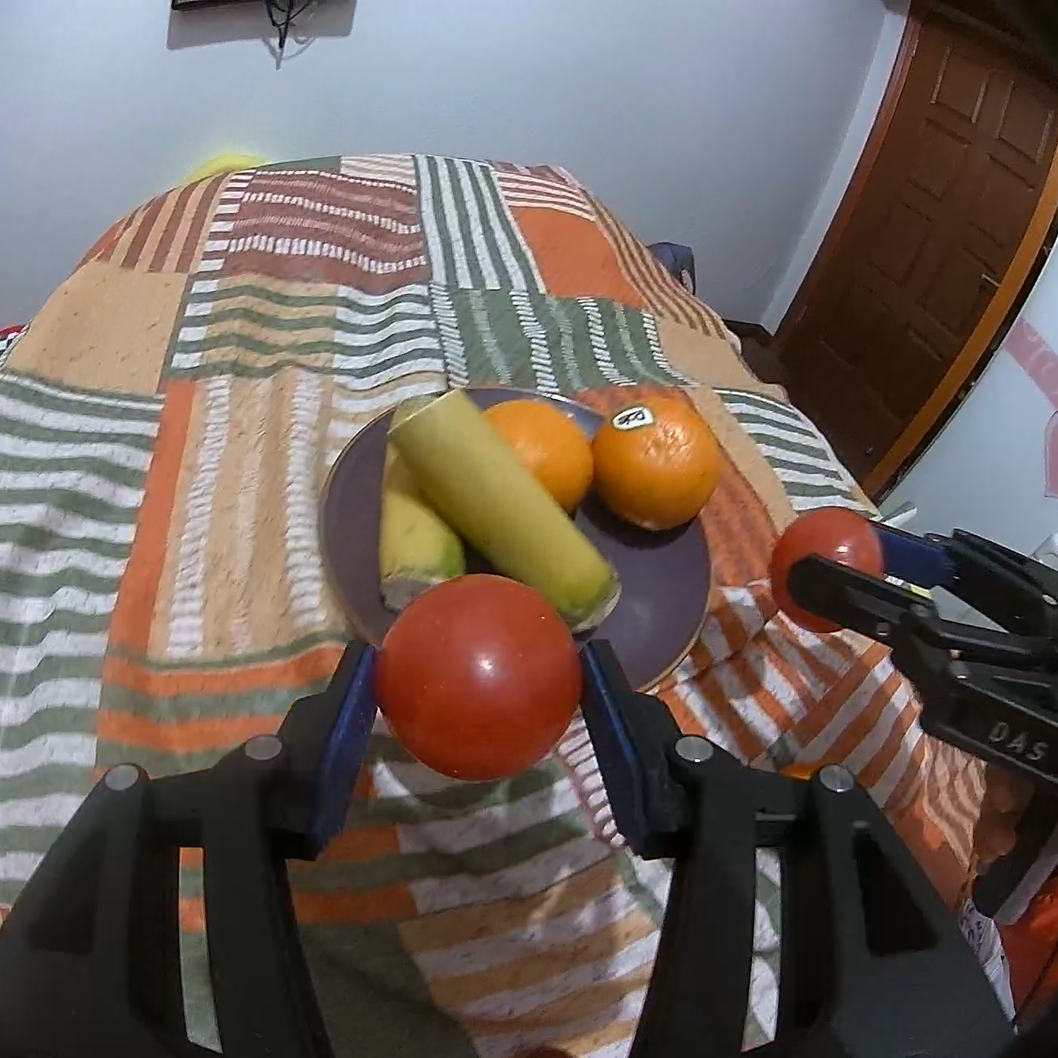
Prompt: From this vantage point, how far off is the round dark purple plate? A rough figure will do.
Response: 9 in.

Prompt: Can you tell whether the small dark red fruit at x=478, y=670 is broader than 1 in?
Response: Yes.

Prompt: Camera distance of the small dark red fruit at x=478, y=670? A rough figure will do.
Response: 4 in.

Prompt: How far is the striped patchwork cloth at x=98, y=582 from me, looking through this camera? A rough figure will do.
Response: 7 in.

